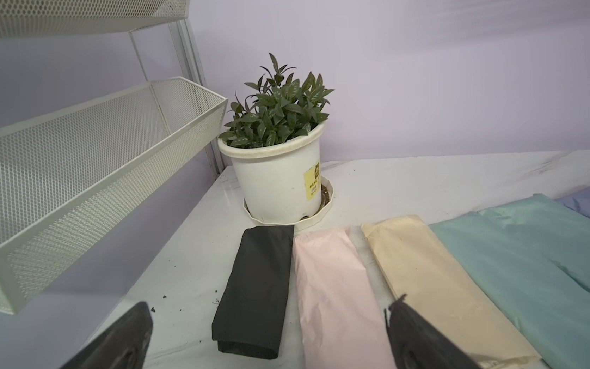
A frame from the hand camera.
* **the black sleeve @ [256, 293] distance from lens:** 27.1 centimeters
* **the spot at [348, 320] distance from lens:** 23.1 centimeters
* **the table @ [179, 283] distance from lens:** 32.6 centimeters
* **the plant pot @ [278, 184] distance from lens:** 33.0 centimeters
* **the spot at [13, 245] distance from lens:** 13.2 centimeters
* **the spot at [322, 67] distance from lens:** 49.8 centimeters
